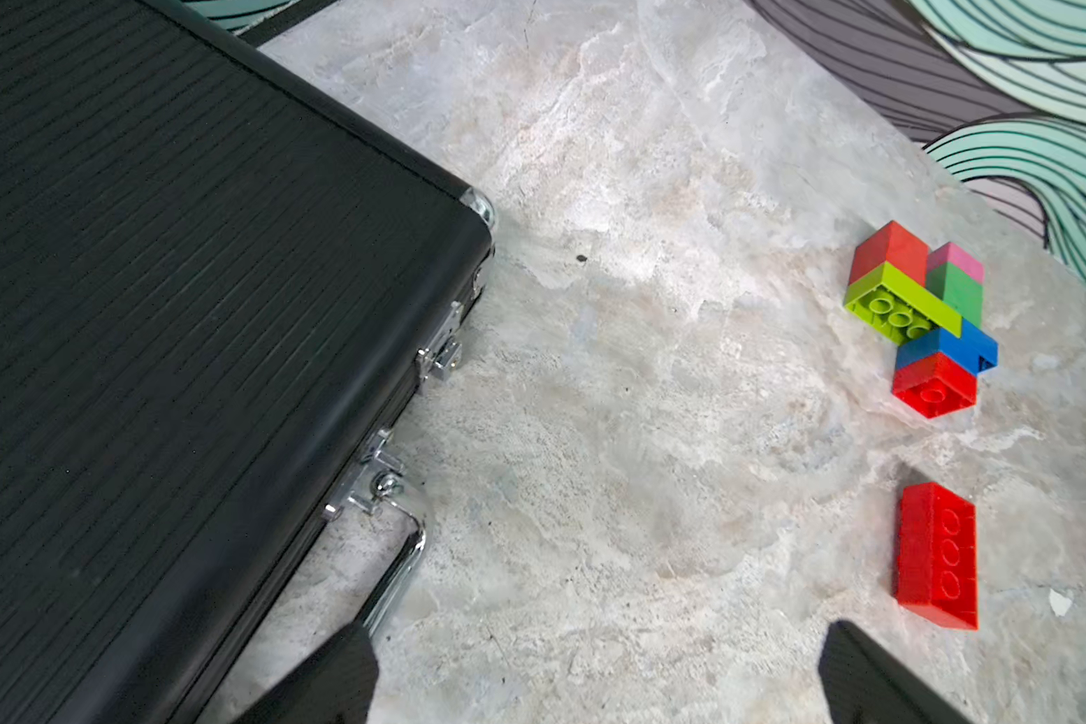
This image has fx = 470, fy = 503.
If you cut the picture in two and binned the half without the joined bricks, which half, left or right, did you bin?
Left.
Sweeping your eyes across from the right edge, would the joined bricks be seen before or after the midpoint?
Before.
